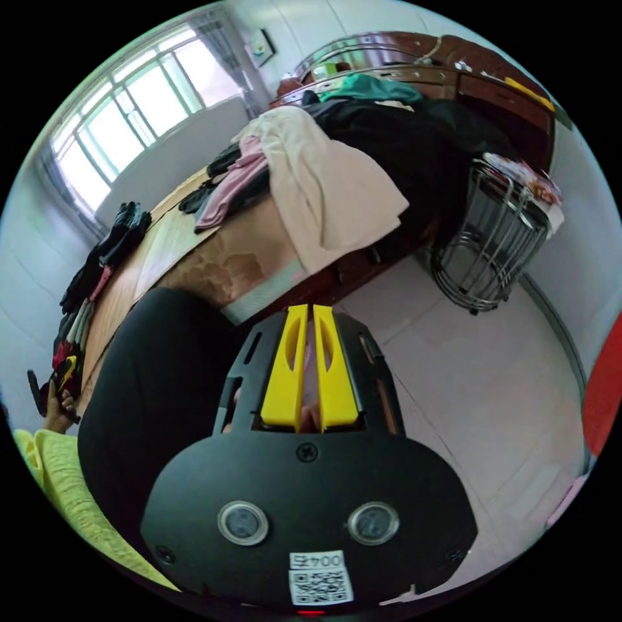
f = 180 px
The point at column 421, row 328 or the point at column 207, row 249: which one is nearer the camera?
Of the two, the point at column 421, row 328 and the point at column 207, row 249, the one nearest the camera is the point at column 207, row 249.

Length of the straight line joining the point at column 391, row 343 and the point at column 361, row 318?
The point at column 391, row 343 and the point at column 361, row 318 sit about 7.7 inches from each other.

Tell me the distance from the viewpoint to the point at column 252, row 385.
From where the picture was taken, the point at column 252, row 385 is about 2.8 inches away.

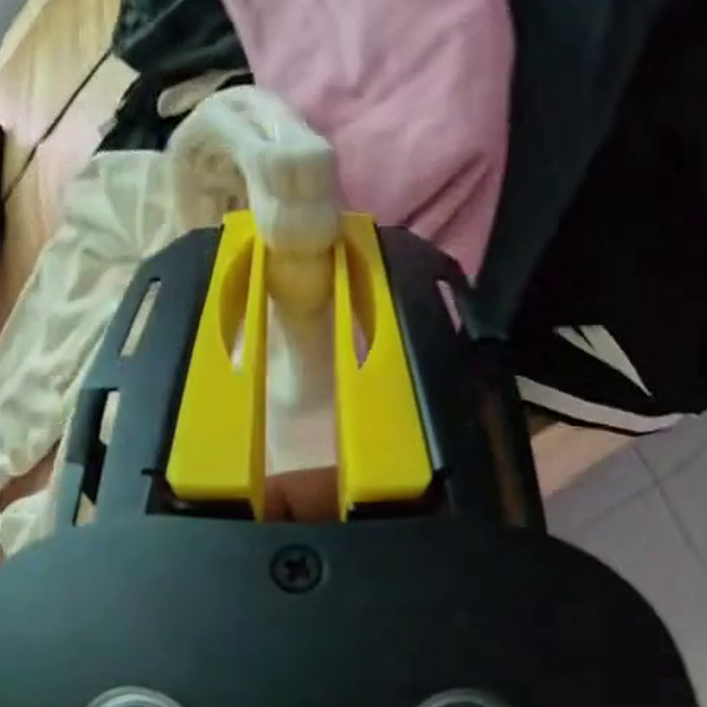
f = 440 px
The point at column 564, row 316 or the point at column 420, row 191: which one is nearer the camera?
Of the two, the point at column 564, row 316 and the point at column 420, row 191, the one nearest the camera is the point at column 420, row 191.

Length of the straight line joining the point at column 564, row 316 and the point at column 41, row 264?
The point at column 564, row 316 and the point at column 41, row 264 sit about 33.0 inches from each other.

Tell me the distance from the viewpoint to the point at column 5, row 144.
From where the picture was taken, the point at column 5, row 144 is about 35.8 inches away.

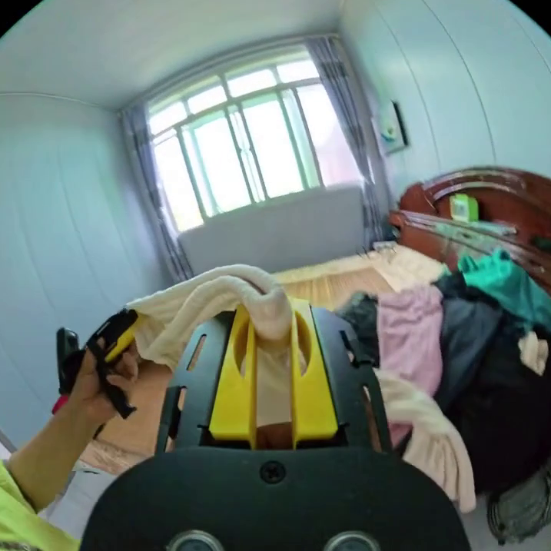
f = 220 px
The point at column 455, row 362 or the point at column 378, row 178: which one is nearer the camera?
Of the two, the point at column 455, row 362 and the point at column 378, row 178, the one nearest the camera is the point at column 455, row 362.

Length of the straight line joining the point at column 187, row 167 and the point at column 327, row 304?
The point at column 187, row 167 and the point at column 327, row 304 sit about 111.7 inches from each other.

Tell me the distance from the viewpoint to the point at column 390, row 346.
From where the picture was taken, the point at column 390, row 346 is about 29.4 inches away.

